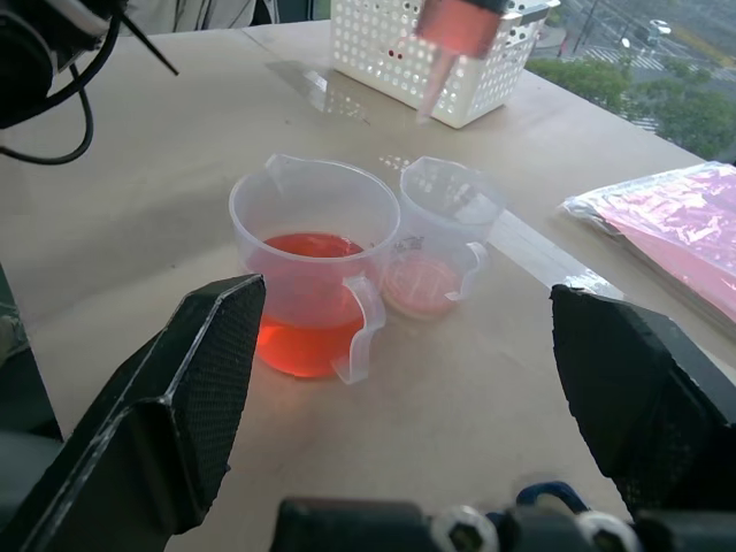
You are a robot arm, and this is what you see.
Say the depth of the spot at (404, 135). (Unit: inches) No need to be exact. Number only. 21
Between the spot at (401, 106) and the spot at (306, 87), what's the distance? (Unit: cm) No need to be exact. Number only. 12
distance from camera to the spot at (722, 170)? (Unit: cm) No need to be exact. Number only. 51
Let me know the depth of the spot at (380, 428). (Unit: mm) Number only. 256
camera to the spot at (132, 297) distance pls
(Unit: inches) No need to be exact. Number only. 12
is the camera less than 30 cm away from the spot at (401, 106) no
